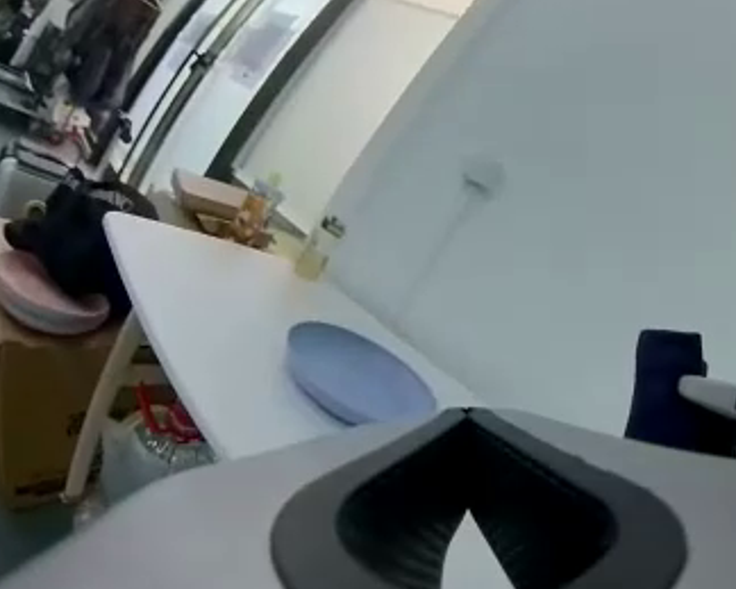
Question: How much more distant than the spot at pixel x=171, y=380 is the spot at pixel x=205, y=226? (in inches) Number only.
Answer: 21.2

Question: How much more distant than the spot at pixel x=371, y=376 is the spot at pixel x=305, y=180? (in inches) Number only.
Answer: 39.4

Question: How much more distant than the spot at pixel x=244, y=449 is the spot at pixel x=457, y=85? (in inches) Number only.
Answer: 22.5

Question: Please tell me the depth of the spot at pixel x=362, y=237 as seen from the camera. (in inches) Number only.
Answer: 40.3

